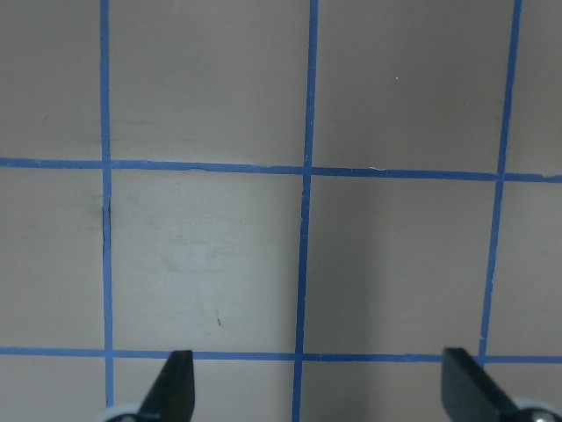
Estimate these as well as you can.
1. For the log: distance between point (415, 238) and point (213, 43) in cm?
About 33.8 centimeters.
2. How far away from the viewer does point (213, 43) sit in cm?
About 47.2 centimeters.
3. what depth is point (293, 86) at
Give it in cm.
About 48.1 centimeters.
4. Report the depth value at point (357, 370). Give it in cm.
About 52.7 centimeters.
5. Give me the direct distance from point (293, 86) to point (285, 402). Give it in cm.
About 39.9 centimeters.
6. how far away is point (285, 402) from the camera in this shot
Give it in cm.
About 52.8 centimeters.
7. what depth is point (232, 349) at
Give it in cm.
About 51.8 centimeters.
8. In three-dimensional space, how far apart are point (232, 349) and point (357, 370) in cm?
About 16.5 centimeters.
